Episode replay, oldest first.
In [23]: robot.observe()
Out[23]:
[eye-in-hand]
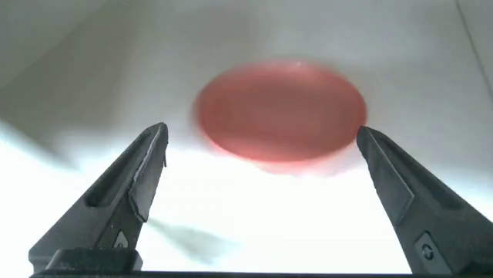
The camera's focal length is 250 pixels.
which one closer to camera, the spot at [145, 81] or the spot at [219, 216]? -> the spot at [219, 216]
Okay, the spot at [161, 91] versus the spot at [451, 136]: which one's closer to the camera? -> the spot at [451, 136]
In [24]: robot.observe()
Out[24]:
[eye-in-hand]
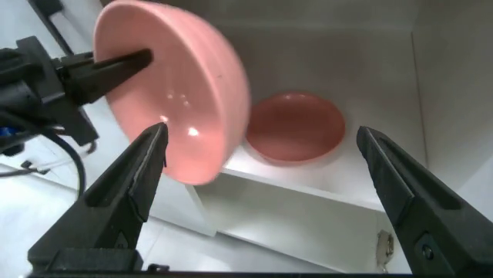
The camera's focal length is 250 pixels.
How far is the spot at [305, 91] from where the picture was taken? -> 54.4 cm
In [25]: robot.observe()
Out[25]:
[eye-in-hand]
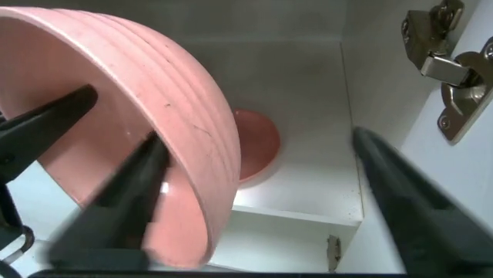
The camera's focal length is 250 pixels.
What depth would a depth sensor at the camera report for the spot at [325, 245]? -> 58.9 cm
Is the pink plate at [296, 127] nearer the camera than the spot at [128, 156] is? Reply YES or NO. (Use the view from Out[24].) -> NO
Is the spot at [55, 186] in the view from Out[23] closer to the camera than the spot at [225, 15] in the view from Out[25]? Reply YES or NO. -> YES
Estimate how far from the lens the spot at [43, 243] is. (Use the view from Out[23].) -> 6.4 cm
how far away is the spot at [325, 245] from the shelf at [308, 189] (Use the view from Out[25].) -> 28.5 cm
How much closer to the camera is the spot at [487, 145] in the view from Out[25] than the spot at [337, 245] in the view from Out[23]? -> 8.1 cm
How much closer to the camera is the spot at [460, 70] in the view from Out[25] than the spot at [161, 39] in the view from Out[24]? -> 8.3 cm
